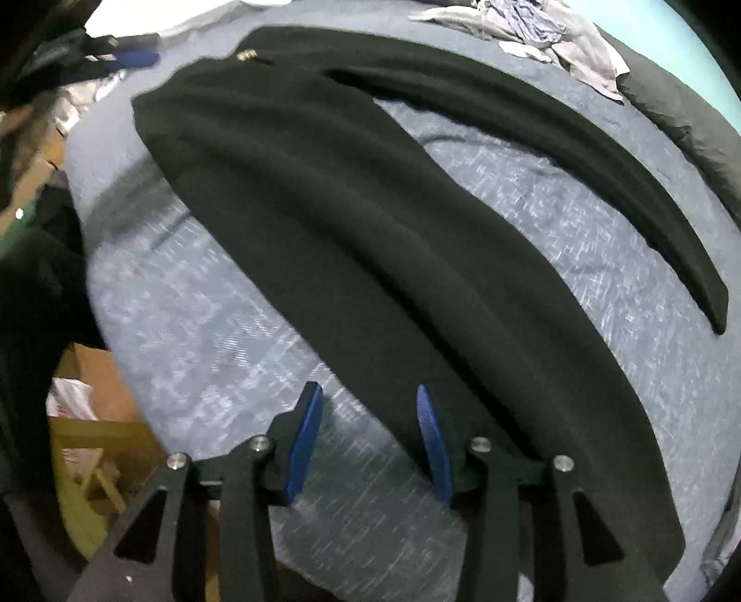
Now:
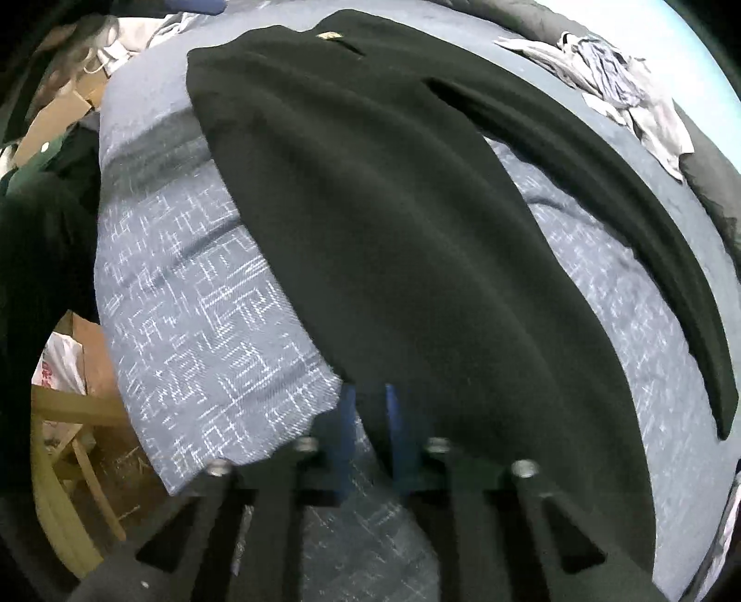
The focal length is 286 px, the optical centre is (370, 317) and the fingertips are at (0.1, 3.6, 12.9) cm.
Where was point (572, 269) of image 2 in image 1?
[476, 186]
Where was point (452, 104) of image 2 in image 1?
[351, 85]
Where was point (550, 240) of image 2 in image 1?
[449, 168]
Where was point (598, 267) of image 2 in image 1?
[506, 178]
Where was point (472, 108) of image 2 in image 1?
[369, 83]
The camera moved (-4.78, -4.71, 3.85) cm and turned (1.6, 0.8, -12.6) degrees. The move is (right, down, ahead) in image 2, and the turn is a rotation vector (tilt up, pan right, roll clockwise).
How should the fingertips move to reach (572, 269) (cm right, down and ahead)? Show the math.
In image 1: (476, 186)
Lens distortion: too large to triangulate
Depth ≈ 17.9 cm
Right of the camera ≈ 15.7 cm
Down from the camera ≈ -3.7 cm
Offset = (right, down, depth) − fingertips = (15.7, -3.7, 17.9) − (0.1, 3.6, 12.9) = (15.6, -7.3, 5.0) cm
Would the fingertips close on that exact spot? no
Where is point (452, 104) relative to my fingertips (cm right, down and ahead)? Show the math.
In image 1: (351, 85)
Lens distortion: too large to triangulate
Depth ≈ 21.2 cm
Right of the camera ≈ 8.0 cm
Down from the camera ≈ -20.7 cm
Offset = (right, down, depth) − fingertips = (8.0, -20.7, 21.2) − (0.1, 3.6, 12.9) = (7.9, -24.3, 8.3) cm
Would the fingertips close on that exact spot? no
